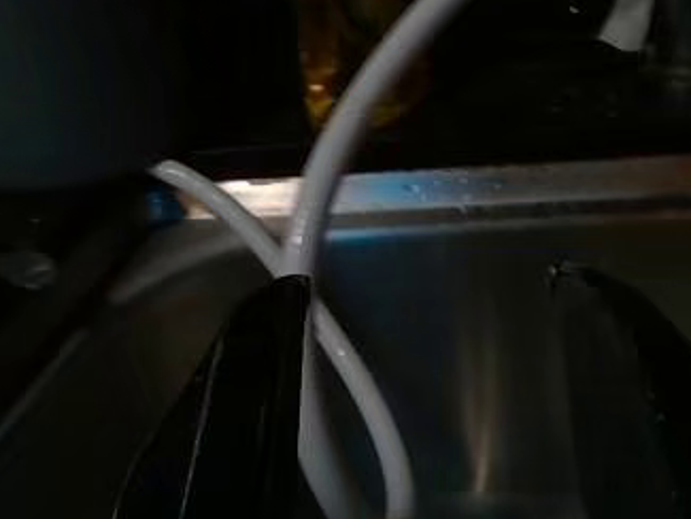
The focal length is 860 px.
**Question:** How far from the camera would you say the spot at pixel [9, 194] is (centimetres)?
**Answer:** I'd estimate 39.8 cm.

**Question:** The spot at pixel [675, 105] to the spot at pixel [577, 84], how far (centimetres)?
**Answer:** Roughly 5.1 cm.

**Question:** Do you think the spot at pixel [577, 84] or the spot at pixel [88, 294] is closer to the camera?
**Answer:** The spot at pixel [88, 294], I think.

